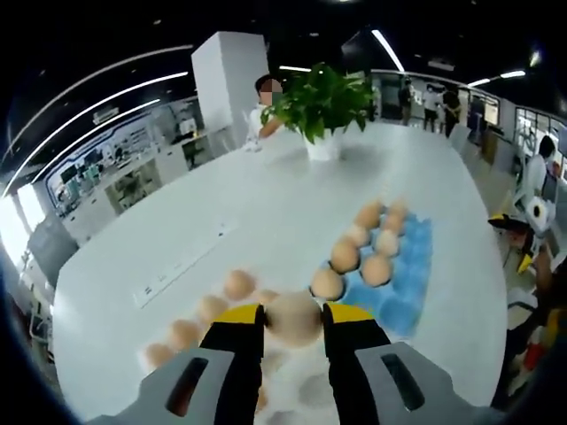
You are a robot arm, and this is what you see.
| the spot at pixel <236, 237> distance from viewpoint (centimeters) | 35 |
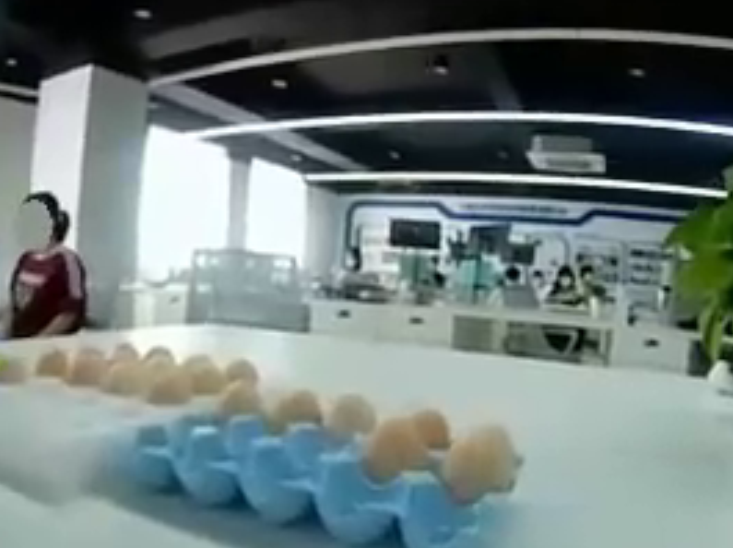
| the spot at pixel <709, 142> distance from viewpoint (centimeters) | 505 |
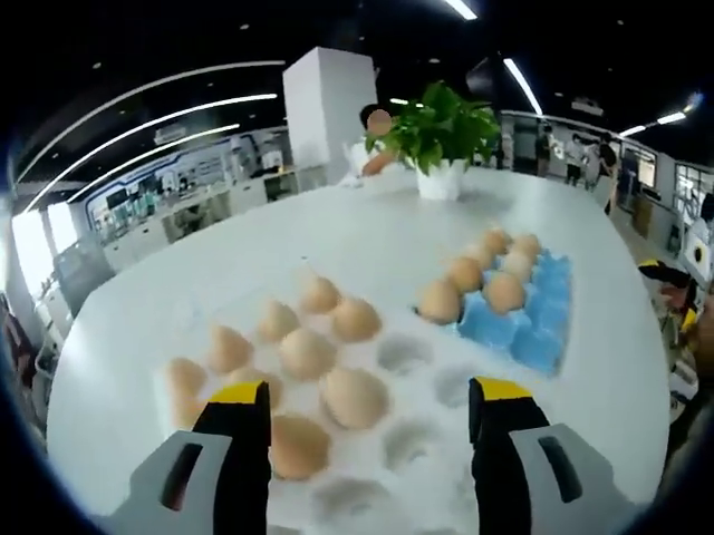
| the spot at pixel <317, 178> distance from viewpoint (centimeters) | 318 |
